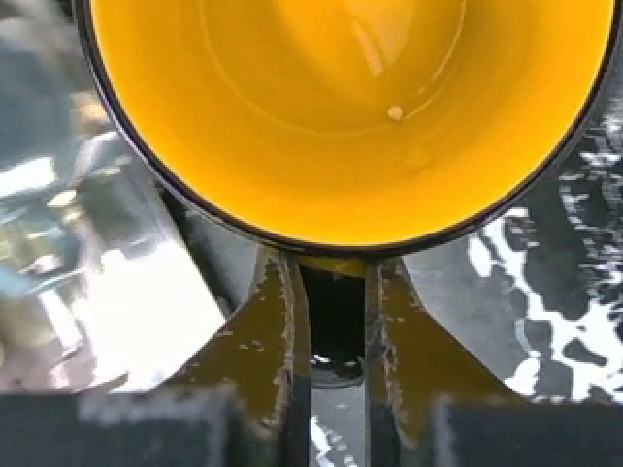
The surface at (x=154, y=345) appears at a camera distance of 363 mm.
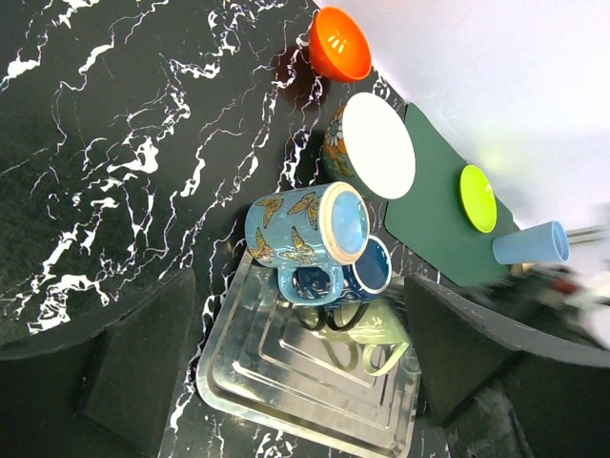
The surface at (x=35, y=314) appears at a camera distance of 297 mm.
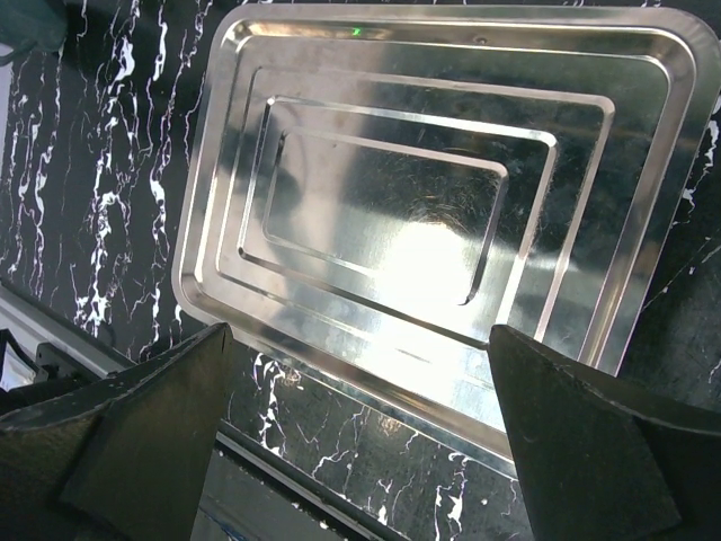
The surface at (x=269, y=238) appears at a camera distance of 350 mm.
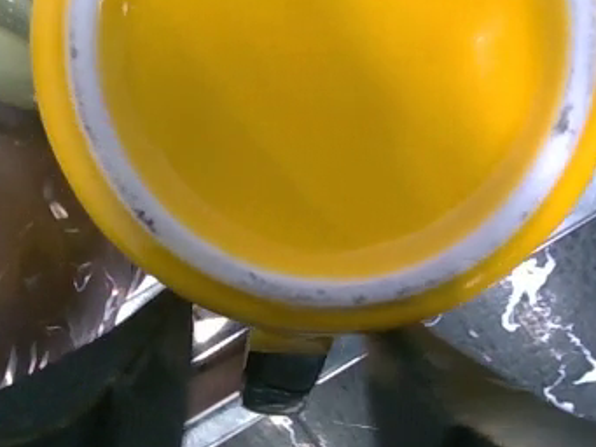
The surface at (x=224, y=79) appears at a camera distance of 88 mm.
